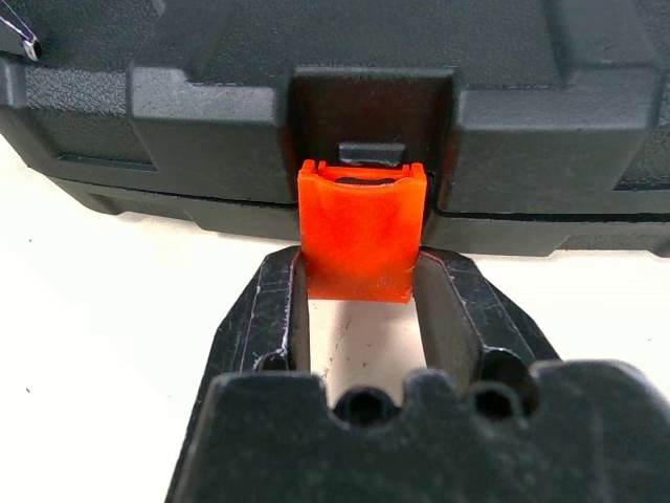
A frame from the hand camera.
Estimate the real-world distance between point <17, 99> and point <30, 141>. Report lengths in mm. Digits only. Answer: 14
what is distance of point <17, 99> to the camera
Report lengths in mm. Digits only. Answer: 94
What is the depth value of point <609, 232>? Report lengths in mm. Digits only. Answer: 106
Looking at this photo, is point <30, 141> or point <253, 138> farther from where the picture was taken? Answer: point <30, 141>
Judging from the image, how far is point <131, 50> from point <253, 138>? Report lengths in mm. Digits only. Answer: 38
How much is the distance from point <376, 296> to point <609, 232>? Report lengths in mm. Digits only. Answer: 63
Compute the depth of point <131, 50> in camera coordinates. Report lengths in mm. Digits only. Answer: 93
